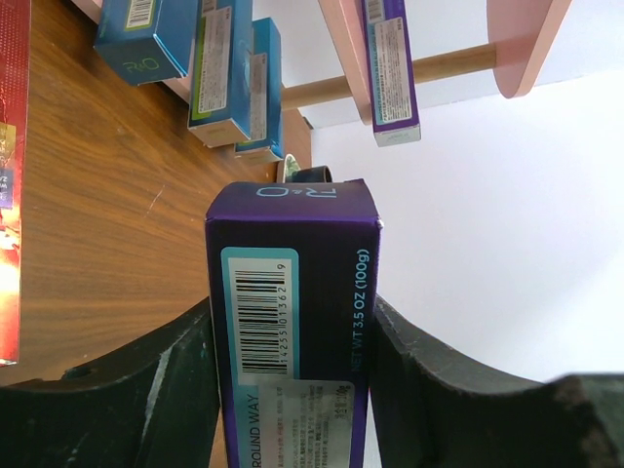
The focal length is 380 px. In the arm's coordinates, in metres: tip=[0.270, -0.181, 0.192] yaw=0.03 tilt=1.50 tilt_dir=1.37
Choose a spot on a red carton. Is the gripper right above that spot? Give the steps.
Red carton: pixel (10, 253)
Where the gripper would land: (27, 327)
Offset right in the image: about -0.021 m
Offset up in the image: about 0.031 m
Image right, in the arm's axes = (cos(yaw), sin(yaw)) = (cos(0.03), sin(0.03)) = (1.000, 0.030)
Image up, in the arm's axes = (-sin(yaw), cos(yaw)) = (-0.030, 1.000)
Move = offset right * image right + offset up * image up = -0.021 * (1.000, 0.030) + 0.031 * (-0.030, 1.000) = (-0.022, 0.030) m
Goal = tip + move = (0.270, -0.181) + (-0.022, 0.030) = (0.248, -0.151) m
Length of the move = sqrt((-0.022)^2 + 0.030^2) = 0.037 m
Lined up (within 0.02 m)? 0.037 >= 0.02, so no
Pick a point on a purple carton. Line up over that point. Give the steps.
Purple carton: pixel (293, 248)
Where the gripper would land: (27, 327)
Offset right in the image: about -0.052 m (measured in the arm's xy plane; from this camera angle, the point appears right of the landing spot)
Offset up in the image: about -0.004 m
Image right, in the arm's axes = (cos(yaw), sin(yaw)) = (cos(0.03), sin(0.03)) = (1.000, 0.030)
Image up, in the arm's axes = (-sin(yaw), cos(yaw)) = (-0.030, 1.000)
Move = offset right * image right + offset up * image up = -0.052 * (1.000, 0.030) + (-0.004) * (-0.030, 1.000) = (-0.052, -0.006) m
Goal = tip + move = (0.270, -0.181) + (-0.052, -0.006) = (0.218, -0.187) m
Length of the move = sqrt((-0.052)^2 + (-0.006)^2) = 0.052 m
Lined up before moving (within 0.02 m)? 0.052 >= 0.02, so no
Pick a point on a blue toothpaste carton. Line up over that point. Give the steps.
Blue toothpaste carton: pixel (143, 41)
Where the gripper would land: (27, 327)
Offset right in the image: about -0.014 m (measured in the arm's xy plane; from this camera angle, the point appears right of the landing spot)
Offset up in the image: about 0.188 m
Image right, in the arm's axes = (cos(yaw), sin(yaw)) = (cos(0.03), sin(0.03)) = (1.000, 0.030)
Image up, in the arm's axes = (-sin(yaw), cos(yaw)) = (-0.030, 1.000)
Move = offset right * image right + offset up * image up = -0.014 * (1.000, 0.030) + 0.188 * (-0.030, 1.000) = (-0.020, 0.188) m
Goal = tip + move = (0.270, -0.181) + (-0.020, 0.188) = (0.250, 0.007) m
Length of the move = sqrt((-0.020)^2 + 0.188^2) = 0.189 m
Lined up before moving (within 0.02 m)? 0.189 >= 0.02, so no
